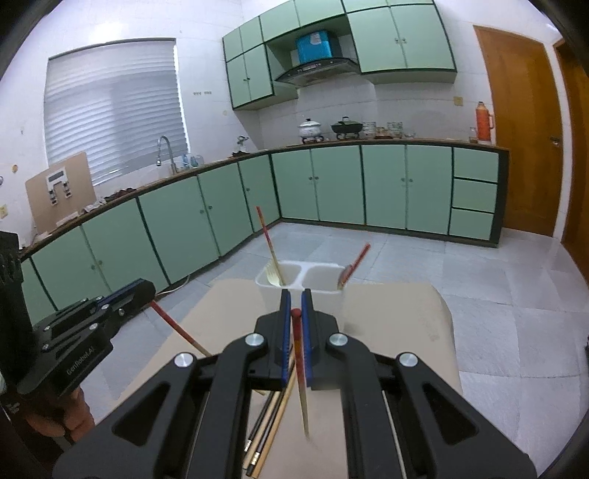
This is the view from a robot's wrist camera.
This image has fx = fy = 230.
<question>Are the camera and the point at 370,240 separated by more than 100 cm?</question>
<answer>yes</answer>
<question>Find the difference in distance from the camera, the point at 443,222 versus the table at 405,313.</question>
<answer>Behind the table at 405,313, at a greater camera distance, sits the point at 443,222, by 109 cm.</answer>
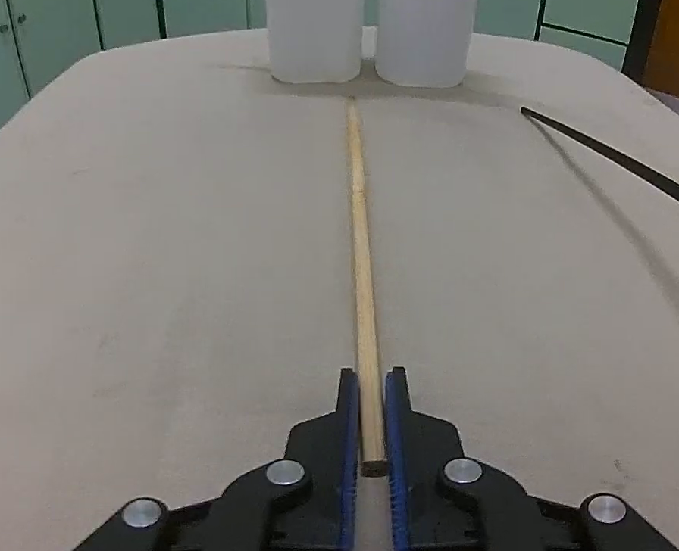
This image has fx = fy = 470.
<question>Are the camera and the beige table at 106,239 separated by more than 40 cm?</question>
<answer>no</answer>
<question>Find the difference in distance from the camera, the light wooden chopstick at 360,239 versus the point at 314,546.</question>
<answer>Behind the point at 314,546, at a greater camera distance, sits the light wooden chopstick at 360,239, by 11 cm.</answer>
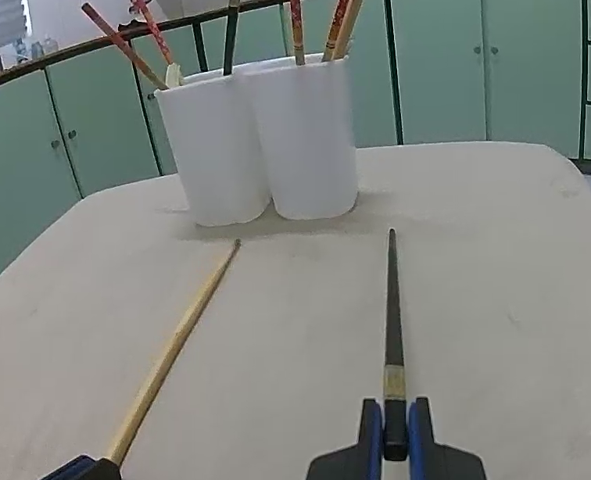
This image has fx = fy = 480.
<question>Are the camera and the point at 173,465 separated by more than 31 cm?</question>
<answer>no</answer>
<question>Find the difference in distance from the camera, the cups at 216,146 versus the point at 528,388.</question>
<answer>Behind the point at 528,388, at a greater camera distance, sits the cups at 216,146, by 19 cm.</answer>
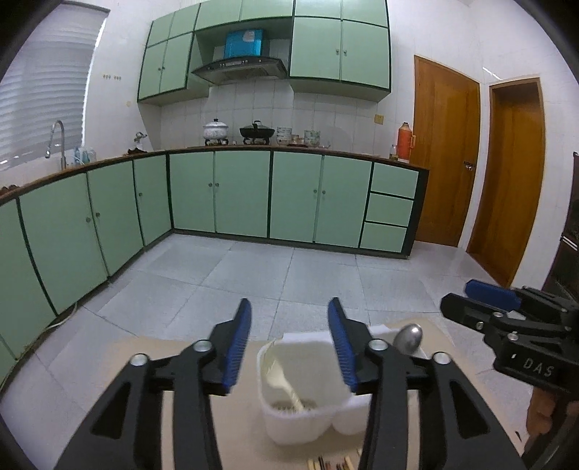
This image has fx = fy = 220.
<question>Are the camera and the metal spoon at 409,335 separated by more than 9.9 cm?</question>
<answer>yes</answer>
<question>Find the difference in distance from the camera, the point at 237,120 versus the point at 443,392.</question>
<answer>Behind the point at 443,392, at a greater camera distance, sits the point at 237,120, by 185 cm.</answer>
